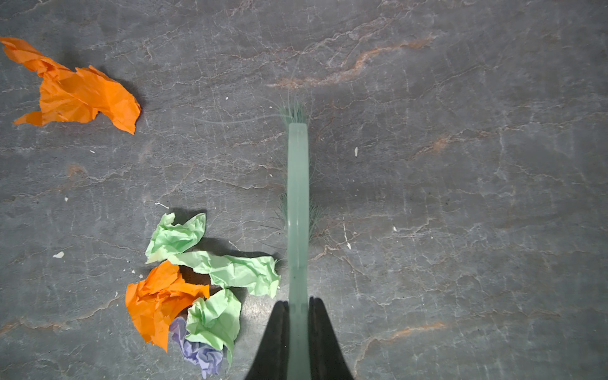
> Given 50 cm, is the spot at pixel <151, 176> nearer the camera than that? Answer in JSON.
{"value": true}
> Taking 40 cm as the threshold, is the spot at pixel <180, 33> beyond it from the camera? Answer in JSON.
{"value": false}
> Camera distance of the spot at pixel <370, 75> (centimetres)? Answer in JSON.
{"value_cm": 22.0}
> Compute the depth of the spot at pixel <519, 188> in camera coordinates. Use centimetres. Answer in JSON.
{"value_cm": 21.3}
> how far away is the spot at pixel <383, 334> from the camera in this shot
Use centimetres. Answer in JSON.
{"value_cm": 21.0}
